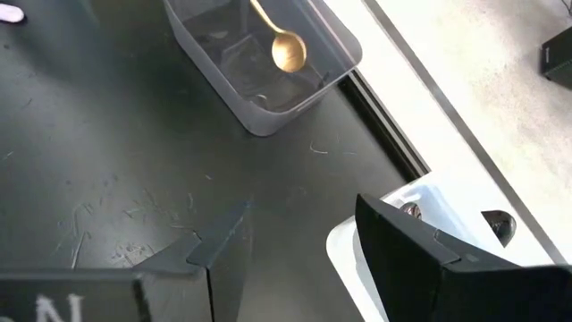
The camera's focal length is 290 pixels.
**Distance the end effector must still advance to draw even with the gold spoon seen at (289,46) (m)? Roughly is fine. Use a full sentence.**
The forward distance from the fingertips along the approach axis to the gold spoon seen at (289,46) is 0.21 meters.

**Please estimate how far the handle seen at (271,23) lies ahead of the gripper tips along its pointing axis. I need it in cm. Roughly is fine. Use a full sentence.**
Measured along the approach axis, the fingertips are short of the handle seen at (271,23) by 31 centimeters.

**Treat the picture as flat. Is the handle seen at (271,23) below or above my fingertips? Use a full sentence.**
In the picture, the handle seen at (271,23) is above the fingertips.

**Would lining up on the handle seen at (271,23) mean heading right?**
No.

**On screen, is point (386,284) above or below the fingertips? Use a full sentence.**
Point (386,284) appears below the fingertips in the photo.

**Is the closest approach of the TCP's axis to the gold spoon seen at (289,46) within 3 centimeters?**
No.

